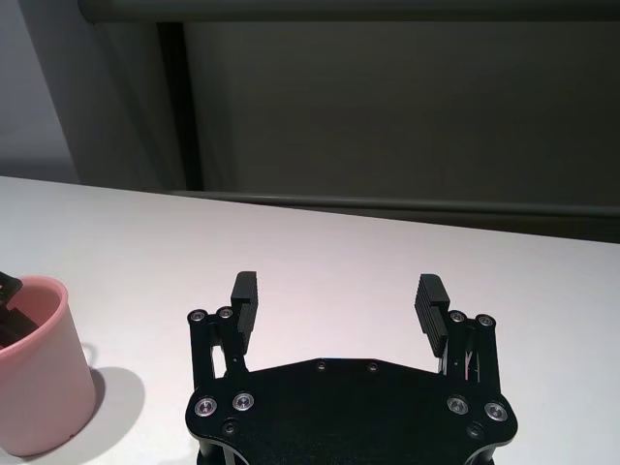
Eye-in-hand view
Of the surface at [410, 131] and the surface at [81, 46], is the latter farther from the camera? Reply YES or NO. Answer: NO.
Farther one, the surface at [366, 138] or the surface at [454, 393]? Answer: The surface at [366, 138].
camera to the surface at [344, 96] distance pls Answer: 84.5 centimetres.
The surface at [437, 185] is how far from the camera? Answer: 93.4 centimetres.
What's the straight distance from the surface at [366, 138] over to the surface at [437, 185]? Answer: 21.3 centimetres.
Give an estimate of the distance between the surface at [410, 131] and the surface at [355, 24]. Answer: 25.5 centimetres.
